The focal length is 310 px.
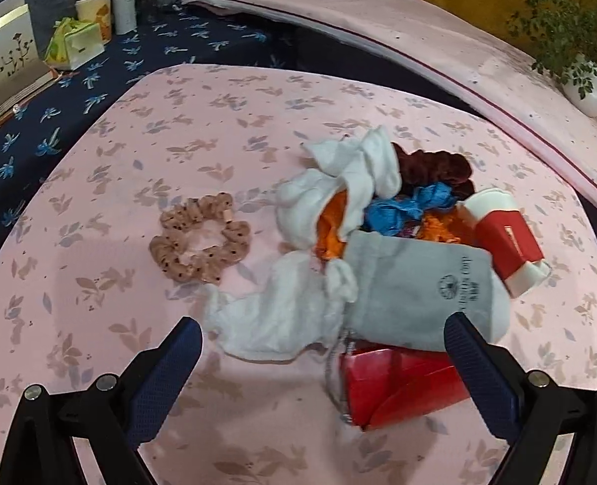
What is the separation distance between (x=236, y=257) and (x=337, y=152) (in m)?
0.115

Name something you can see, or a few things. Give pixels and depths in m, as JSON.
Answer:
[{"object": "pink rabbit-print table", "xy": [131, 214], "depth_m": 0.228}, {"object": "white crumpled cloth", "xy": [280, 313], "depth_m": 0.169}, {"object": "red box", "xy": [394, 382], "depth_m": 0.144}, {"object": "grey drawstring pouch", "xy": [424, 288], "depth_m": 0.161}, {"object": "tan dotted scrunchie", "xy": [200, 239], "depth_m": 0.219}]

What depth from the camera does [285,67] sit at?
0.641 metres

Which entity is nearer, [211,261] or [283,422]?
[283,422]

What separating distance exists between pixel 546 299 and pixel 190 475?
30.8cm

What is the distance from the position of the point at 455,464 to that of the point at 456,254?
0.140 m

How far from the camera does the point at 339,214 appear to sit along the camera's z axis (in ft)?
0.630

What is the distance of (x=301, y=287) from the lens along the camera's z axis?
175 mm

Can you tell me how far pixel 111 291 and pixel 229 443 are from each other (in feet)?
0.427

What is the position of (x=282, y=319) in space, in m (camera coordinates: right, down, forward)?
(-0.009, 0.043, 0.167)

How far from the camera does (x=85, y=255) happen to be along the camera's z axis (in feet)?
0.661

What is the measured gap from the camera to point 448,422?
0.155 metres

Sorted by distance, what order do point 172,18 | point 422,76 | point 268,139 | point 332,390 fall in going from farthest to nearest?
point 172,18 > point 422,76 > point 268,139 > point 332,390

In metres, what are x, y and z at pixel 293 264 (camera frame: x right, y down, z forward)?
(-0.003, 0.013, 0.183)

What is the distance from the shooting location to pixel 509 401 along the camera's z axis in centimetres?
5.8

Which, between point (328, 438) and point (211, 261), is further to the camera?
point (211, 261)

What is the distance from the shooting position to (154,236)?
21.8 cm

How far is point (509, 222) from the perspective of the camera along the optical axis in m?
0.209
